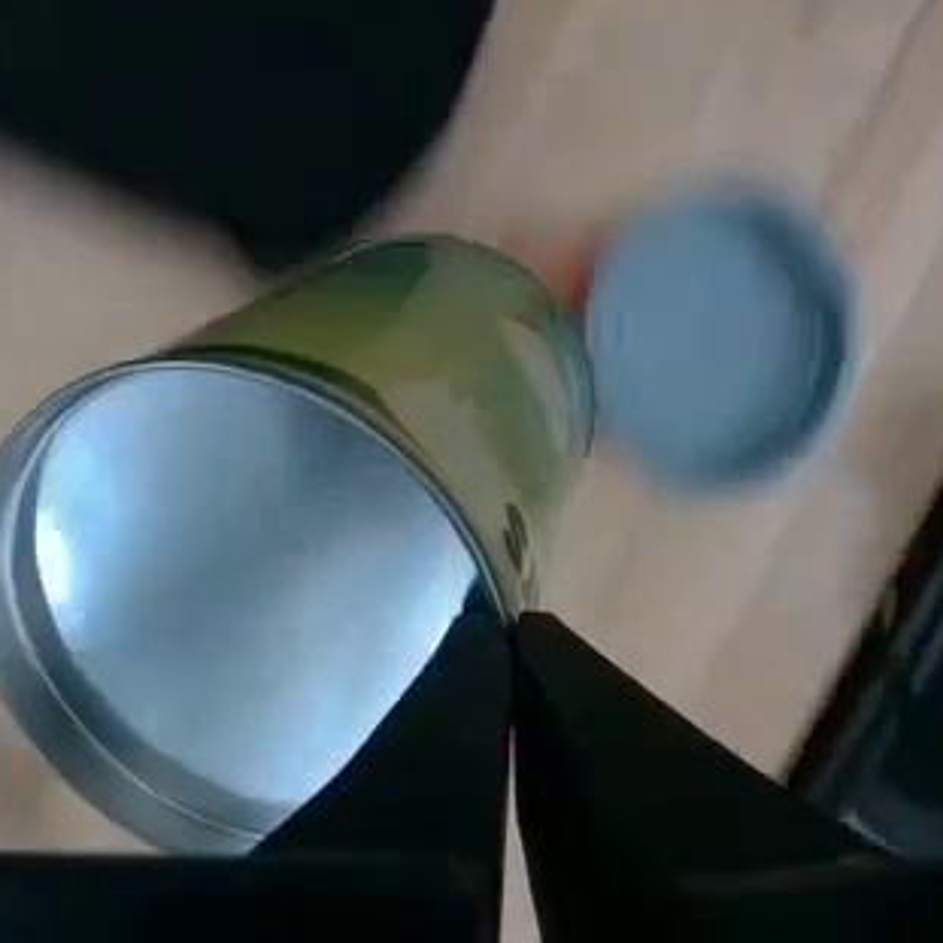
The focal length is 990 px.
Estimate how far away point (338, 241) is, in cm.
24.7
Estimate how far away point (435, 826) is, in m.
0.061
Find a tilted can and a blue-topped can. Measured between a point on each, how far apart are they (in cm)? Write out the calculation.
Tilted can: pixel (310, 501), depth ≈ 12.8 cm
Blue-topped can: pixel (720, 335), depth ≈ 21.1 cm
Offset across the image ≈ 8.7 cm
Depth offset = 21.1 - 12.8 = 8.3 cm
Total distance = √(offset across the image² + depth offset²) = √(8.7² + 8.3²) = 12.0 cm
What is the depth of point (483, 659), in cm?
9.2
